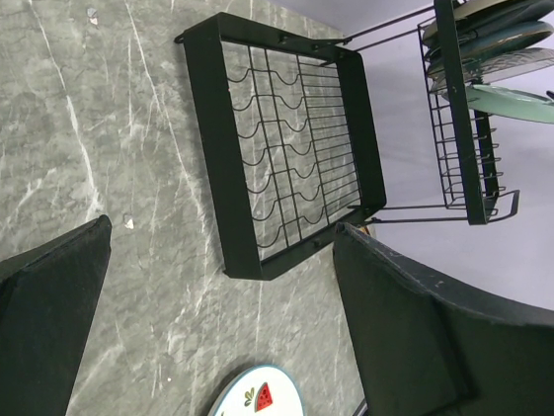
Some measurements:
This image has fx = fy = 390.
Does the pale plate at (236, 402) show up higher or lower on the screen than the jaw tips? lower
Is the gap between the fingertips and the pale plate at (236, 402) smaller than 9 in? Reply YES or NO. NO
